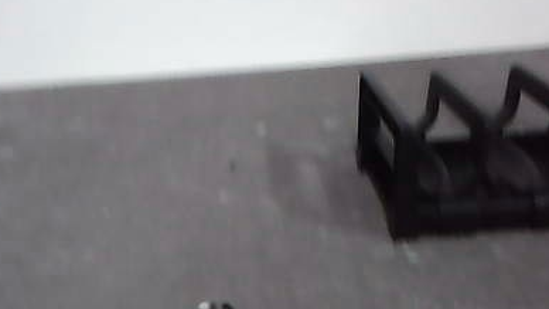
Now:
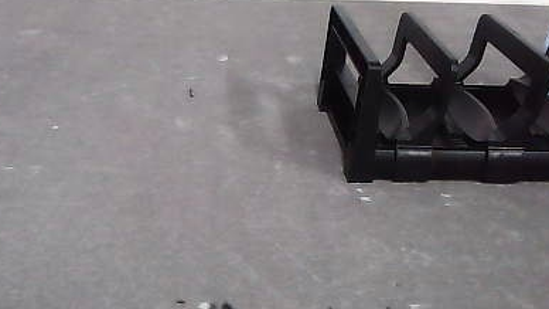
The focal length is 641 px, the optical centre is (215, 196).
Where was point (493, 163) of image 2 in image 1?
[540, 211]
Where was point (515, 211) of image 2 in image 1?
out of view
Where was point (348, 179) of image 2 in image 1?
[394, 238]
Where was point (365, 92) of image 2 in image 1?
[401, 153]
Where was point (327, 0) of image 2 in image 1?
[359, 64]
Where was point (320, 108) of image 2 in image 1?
[360, 170]
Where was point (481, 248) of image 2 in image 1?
[537, 299]
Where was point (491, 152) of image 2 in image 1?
[537, 200]
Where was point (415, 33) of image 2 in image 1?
[447, 90]
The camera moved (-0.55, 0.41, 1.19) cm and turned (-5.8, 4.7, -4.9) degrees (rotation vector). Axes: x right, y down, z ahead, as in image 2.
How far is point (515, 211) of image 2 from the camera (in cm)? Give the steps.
Same point in image 1: out of view, so can't triangulate
Depth ~ 38.1 cm
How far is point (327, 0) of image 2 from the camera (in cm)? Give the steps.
Same point in image 1: (359, 64)
Lens distortion: small
With the camera's turn undone = (359, 64) rotated by (5.8, -4.7, 4.9) degrees = (321, 8)
Disparity in y = 8 - 0 = 8 px, too small to triangulate
Depth ~ 72.2 cm
